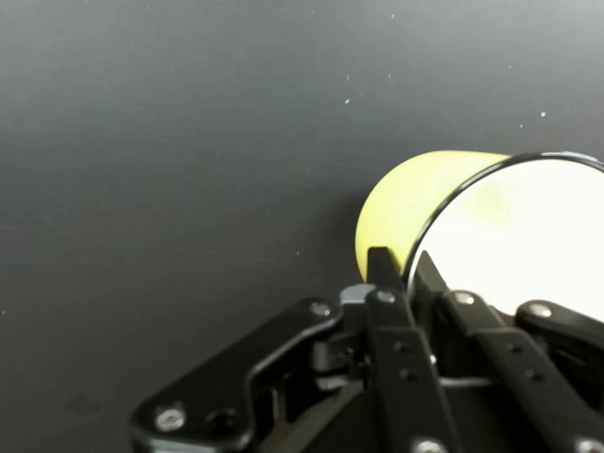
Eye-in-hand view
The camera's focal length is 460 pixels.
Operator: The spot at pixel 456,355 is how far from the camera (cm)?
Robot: 11.8 centimeters
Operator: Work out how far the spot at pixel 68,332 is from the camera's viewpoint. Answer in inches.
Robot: 11.5 inches
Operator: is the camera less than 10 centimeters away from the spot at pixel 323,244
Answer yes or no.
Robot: No
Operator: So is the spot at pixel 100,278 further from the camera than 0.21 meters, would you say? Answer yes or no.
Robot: Yes
